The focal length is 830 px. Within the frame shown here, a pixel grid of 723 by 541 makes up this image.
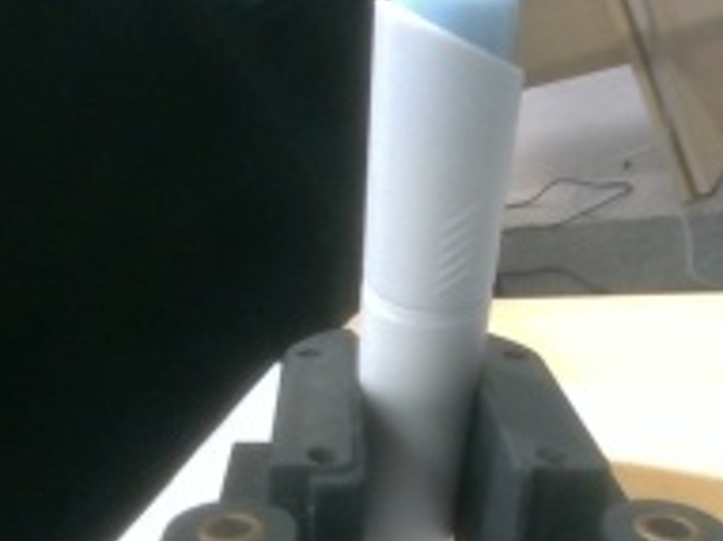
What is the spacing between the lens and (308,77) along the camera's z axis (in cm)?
144.8

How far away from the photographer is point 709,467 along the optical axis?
0.196 meters

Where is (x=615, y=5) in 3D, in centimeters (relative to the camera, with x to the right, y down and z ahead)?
(48.1, -50.1, 162.9)

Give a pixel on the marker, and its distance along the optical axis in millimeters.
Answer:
(437, 361), 86 millimeters

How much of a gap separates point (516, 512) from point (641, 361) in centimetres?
40.0

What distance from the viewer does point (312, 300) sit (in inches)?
61.69

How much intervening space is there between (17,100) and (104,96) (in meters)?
0.137

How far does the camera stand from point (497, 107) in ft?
0.254

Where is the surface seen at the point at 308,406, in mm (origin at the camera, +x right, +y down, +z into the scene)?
(-6, 15, 87)

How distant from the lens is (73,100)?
1.293 metres

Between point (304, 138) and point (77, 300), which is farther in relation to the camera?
point (304, 138)

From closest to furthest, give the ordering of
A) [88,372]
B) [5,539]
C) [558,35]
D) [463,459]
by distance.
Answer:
[463,459] → [5,539] → [88,372] → [558,35]

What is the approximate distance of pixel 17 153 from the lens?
4.050 ft

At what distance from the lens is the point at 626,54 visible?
169.4cm

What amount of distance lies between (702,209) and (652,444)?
149.9 cm

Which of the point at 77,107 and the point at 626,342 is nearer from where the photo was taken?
the point at 626,342

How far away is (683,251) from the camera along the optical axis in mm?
1785

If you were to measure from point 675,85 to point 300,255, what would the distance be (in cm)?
84.4
